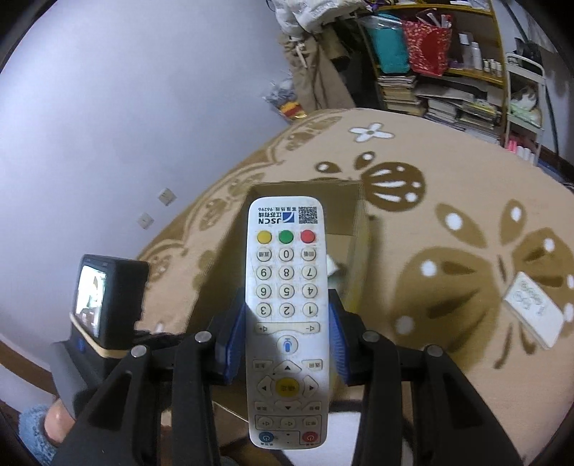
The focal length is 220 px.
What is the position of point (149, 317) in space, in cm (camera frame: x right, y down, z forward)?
(-28.4, 16.7, 37.8)

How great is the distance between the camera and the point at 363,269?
24.3 centimetres

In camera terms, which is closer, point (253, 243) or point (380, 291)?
point (253, 243)

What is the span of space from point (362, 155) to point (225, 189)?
0.343 metres

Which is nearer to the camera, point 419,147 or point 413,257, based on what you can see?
point 413,257

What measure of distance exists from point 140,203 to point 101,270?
1.268 meters

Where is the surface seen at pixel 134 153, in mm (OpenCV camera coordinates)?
(-839, -467, 954)

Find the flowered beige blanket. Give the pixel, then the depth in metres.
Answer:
[448,172], 0.284 metres

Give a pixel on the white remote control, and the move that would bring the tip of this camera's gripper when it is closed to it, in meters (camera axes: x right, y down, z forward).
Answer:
(287, 315), offset (0.000, 0.000, -0.029)

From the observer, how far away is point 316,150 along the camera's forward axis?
0.462 metres

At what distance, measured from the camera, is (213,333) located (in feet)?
0.257

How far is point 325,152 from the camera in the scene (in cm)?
44.4

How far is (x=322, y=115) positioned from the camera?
0.610m

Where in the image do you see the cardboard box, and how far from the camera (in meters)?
[344,201], 0.245 meters

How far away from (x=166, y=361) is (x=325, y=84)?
4.321ft

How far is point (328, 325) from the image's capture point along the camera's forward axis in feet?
0.323

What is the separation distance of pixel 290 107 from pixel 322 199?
1.153 m

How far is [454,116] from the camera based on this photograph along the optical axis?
709mm

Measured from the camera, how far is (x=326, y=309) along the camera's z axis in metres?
0.101

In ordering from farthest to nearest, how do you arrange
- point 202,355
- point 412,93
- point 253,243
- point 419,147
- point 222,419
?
point 412,93 → point 419,147 → point 222,419 → point 253,243 → point 202,355
